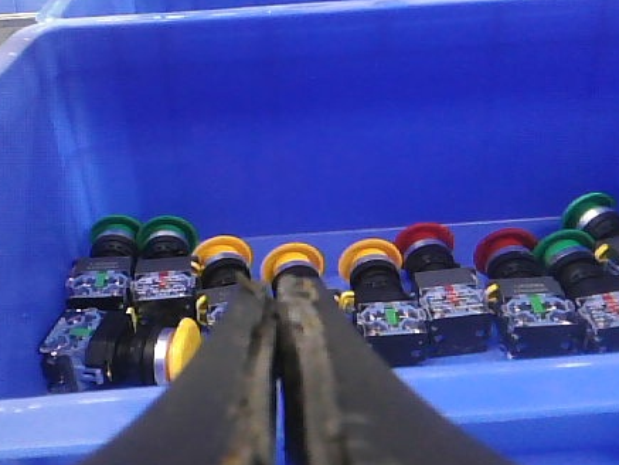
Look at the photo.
- the yellow button at (292,262) observed depth: 0.407 meters
- distance camera to the red button at (424,233): 0.430 meters
- the spot at pixel (186,426)-the spot at pixel (251,247) closer to camera: The spot at pixel (186,426)
- the spot at pixel (411,159) observed depth: 0.460 meters
